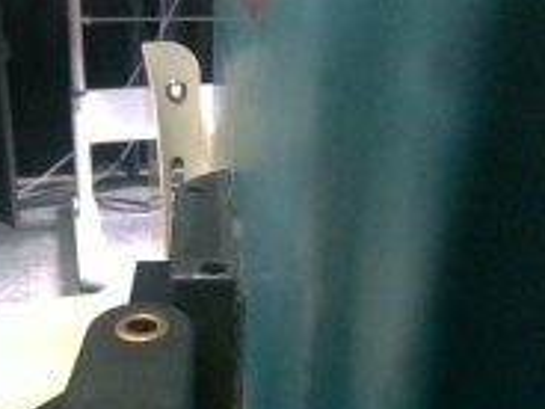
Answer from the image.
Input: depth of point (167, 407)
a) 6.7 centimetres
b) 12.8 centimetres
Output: a
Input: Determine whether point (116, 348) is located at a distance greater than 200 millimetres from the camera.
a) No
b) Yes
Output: a
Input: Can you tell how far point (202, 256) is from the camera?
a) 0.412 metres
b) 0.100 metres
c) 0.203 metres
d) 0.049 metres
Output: b
